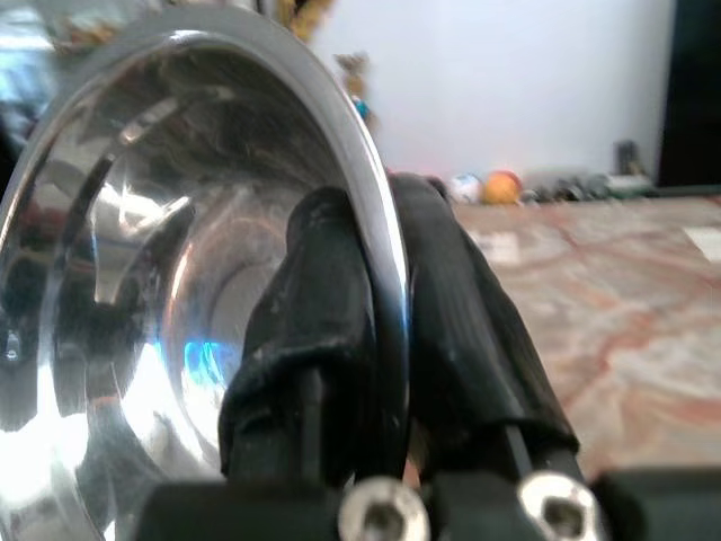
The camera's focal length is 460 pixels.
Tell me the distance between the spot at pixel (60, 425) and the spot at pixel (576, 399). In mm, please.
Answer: Around 314 millimeters
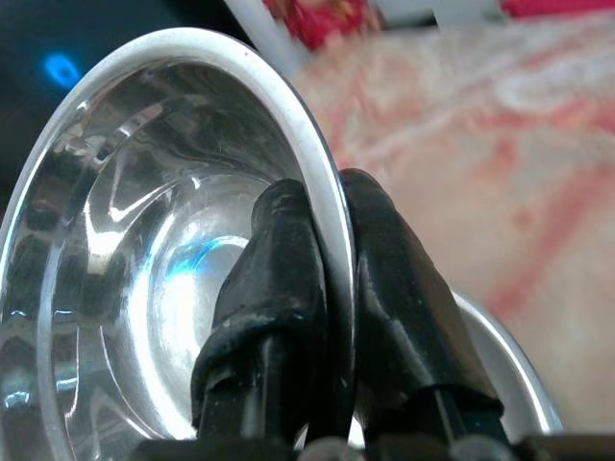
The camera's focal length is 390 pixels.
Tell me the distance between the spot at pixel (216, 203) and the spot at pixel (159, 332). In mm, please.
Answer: Around 54 millimeters
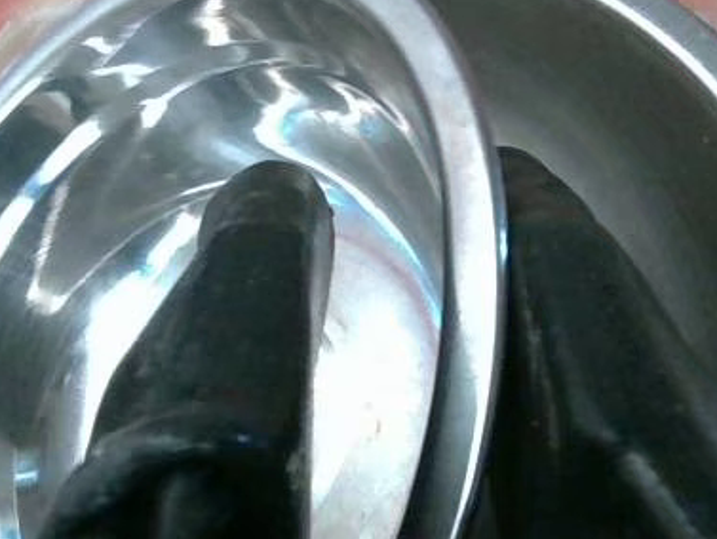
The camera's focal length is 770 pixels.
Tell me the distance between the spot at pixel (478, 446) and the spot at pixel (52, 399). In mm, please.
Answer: Around 130 millimeters
